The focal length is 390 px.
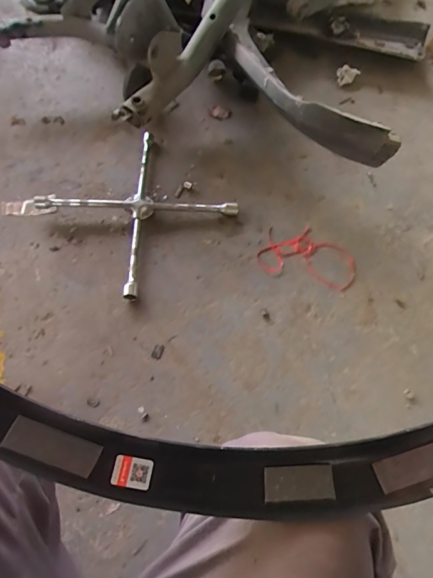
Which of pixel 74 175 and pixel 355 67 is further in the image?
pixel 355 67

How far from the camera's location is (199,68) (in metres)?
0.975

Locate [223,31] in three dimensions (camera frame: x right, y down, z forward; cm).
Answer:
(1.8, -64.8, 97.1)

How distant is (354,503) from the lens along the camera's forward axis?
0.961ft

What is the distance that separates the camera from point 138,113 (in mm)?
857

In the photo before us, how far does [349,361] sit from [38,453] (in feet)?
2.027

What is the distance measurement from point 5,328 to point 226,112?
2.488ft

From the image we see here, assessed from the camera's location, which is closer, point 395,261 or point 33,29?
point 395,261

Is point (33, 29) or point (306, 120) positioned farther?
point (33, 29)

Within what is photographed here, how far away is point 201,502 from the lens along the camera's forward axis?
0.935ft

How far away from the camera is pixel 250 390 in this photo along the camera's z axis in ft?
2.363

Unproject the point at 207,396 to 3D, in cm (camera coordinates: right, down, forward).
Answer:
(-1.7, 19.7, 70.8)

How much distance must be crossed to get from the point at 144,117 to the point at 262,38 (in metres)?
0.484

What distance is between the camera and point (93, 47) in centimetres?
107.3

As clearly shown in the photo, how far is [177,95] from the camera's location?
976 mm

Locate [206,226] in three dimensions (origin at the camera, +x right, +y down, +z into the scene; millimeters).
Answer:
(-23, -141, 867)

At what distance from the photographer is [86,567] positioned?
23.48 inches

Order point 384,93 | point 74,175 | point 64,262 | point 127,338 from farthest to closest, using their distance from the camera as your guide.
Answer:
point 384,93
point 74,175
point 64,262
point 127,338

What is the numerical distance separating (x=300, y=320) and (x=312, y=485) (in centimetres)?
51.6

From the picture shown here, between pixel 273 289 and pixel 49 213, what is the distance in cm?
52.4

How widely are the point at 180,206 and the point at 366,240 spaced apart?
428 mm

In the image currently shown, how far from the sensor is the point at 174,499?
11.26 inches

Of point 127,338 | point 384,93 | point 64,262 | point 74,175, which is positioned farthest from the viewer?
point 384,93
